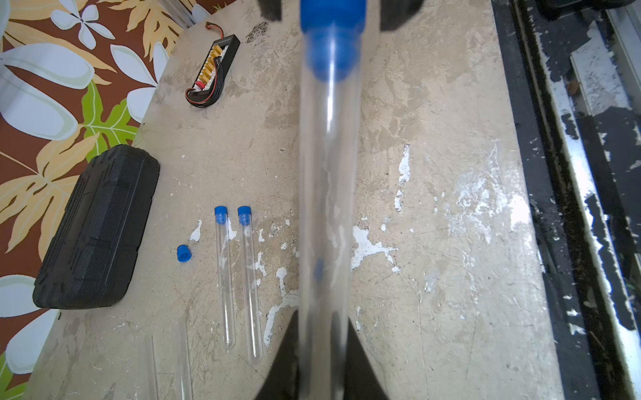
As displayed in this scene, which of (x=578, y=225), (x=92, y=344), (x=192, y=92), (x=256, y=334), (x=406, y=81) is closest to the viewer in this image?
(x=578, y=225)

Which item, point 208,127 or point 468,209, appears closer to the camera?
point 468,209

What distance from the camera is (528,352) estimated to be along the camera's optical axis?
150 mm

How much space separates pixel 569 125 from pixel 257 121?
1.157ft

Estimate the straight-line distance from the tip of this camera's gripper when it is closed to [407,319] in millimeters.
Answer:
123

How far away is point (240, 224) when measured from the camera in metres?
0.297

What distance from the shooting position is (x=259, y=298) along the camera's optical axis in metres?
0.248

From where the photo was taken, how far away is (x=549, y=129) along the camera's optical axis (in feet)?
0.637

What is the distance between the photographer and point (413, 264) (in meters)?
0.196

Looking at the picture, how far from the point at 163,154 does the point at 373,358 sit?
1.606 feet

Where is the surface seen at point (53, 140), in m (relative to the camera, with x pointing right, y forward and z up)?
(-0.519, 0.437, 0.104)

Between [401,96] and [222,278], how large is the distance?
29.7 centimetres

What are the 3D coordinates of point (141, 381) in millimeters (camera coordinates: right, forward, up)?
(-223, 280, -216)

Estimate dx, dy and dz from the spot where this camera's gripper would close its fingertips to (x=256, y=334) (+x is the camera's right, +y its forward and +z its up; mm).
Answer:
(-66, 140, -85)

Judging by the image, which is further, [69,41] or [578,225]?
[69,41]

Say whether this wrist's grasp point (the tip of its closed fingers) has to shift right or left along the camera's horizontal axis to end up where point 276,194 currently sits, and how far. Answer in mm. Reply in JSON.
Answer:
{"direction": "left", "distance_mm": 55}

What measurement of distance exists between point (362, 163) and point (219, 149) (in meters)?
0.250

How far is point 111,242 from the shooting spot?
13.28 inches

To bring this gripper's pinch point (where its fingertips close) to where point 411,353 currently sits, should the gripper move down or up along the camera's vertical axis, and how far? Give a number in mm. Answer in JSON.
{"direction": "down", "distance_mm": 64}

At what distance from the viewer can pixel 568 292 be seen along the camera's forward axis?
16.0 centimetres

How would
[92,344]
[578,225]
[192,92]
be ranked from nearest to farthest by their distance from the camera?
[578,225], [92,344], [192,92]

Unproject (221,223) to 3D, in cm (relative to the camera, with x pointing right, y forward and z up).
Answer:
(-13.2, 30.5, -3.4)

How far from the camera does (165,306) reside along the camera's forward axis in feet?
1.003

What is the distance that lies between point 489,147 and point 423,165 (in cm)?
5.6

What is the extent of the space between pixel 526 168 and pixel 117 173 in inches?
21.20

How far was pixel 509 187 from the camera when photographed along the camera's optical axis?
18.5 centimetres

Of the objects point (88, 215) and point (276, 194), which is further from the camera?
point (88, 215)
